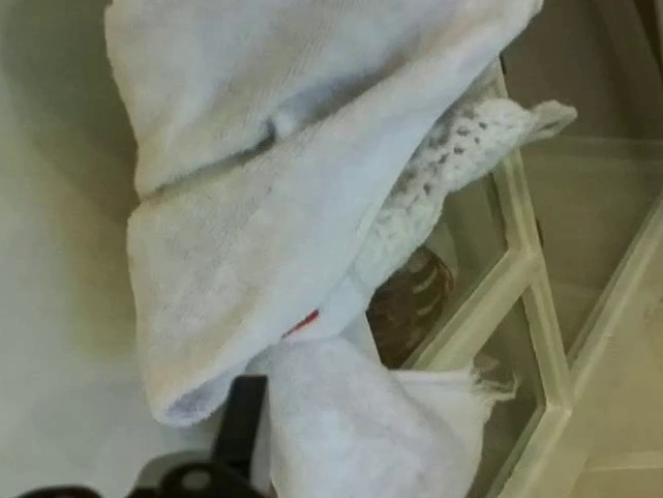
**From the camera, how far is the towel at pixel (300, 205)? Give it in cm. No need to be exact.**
Depth: 28 cm.

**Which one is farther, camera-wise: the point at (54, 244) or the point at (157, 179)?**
The point at (54, 244) lies farther out.

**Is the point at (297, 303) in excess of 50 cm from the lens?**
no

